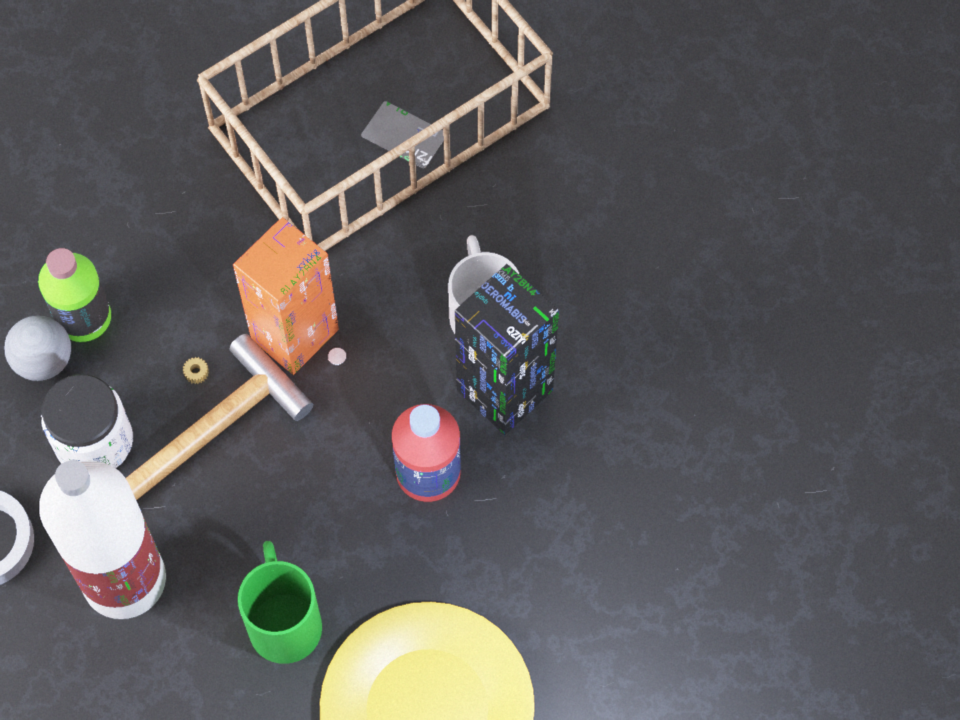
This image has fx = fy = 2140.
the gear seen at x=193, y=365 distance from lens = 2.3 m
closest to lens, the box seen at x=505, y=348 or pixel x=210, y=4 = the box seen at x=505, y=348
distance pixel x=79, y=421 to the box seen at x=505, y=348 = 0.5 m
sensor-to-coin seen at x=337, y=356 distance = 2.3 m
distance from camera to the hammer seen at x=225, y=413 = 2.3 m
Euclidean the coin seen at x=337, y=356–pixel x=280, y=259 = 0.2 m
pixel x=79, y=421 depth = 2.2 m
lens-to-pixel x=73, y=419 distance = 2.2 m
